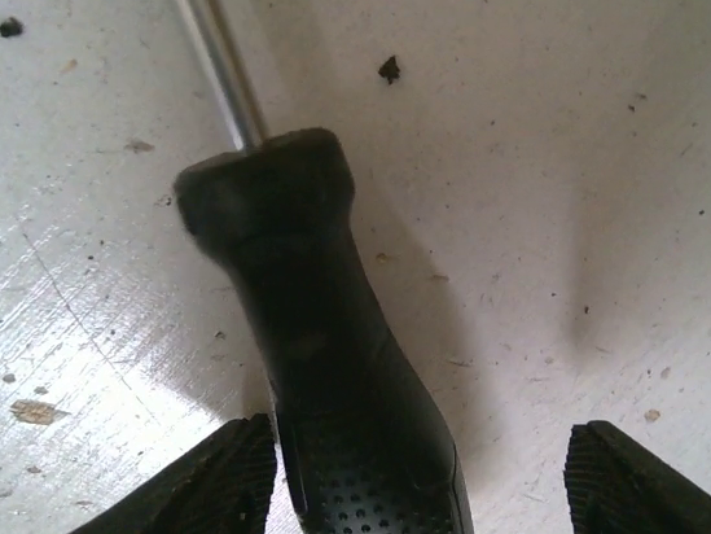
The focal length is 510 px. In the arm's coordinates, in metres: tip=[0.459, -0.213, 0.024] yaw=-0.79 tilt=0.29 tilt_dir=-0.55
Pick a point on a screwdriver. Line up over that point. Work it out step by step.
Screwdriver: at (324, 344)
Where the gripper would land: (426, 449)
Gap right in the picture: about -0.017 m
Gap up in the picture: about 0.031 m
Picture right, in the arm's axes = (cos(yaw), sin(yaw)) = (cos(-0.79), sin(-0.79)) = (0.704, -0.710)
Picture up, in the arm's axes = (-sin(yaw), cos(yaw)) = (0.710, 0.704)
Move = gap right * picture right + gap up * picture up = -0.017 * (0.704, -0.710) + 0.031 * (0.710, 0.704) = (0.010, 0.034) m
Target = tip + move = (0.459, -0.213) + (0.010, 0.034) = (0.469, -0.179) m
Distance to move = sqrt(0.010^2 + 0.034^2) = 0.035 m
Lined up before the move (within 0.02 m)? 0.035 >= 0.02, so no
